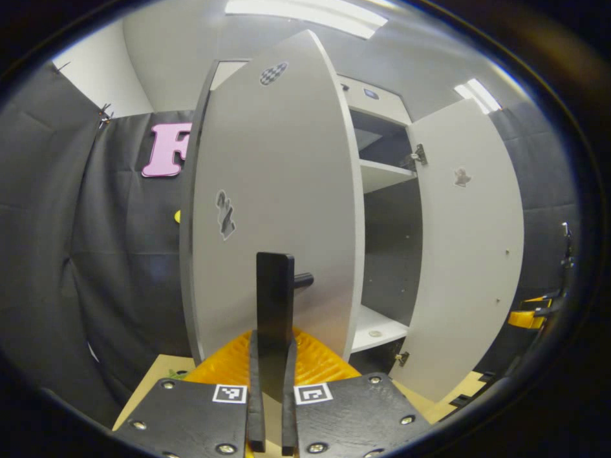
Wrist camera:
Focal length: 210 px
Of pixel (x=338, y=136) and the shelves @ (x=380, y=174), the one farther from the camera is the shelves @ (x=380, y=174).
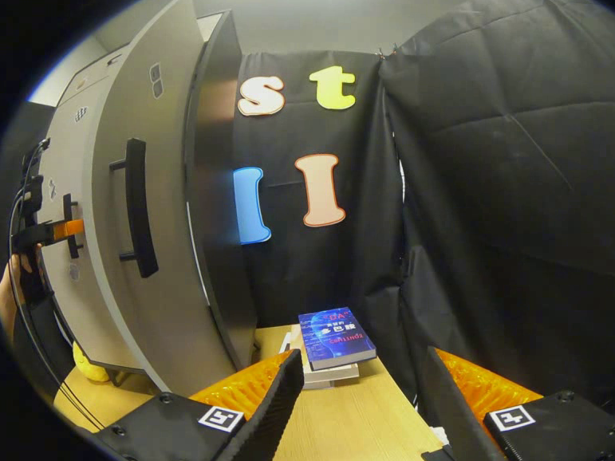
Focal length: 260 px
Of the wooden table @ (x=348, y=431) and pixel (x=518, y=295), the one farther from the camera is pixel (x=518, y=295).
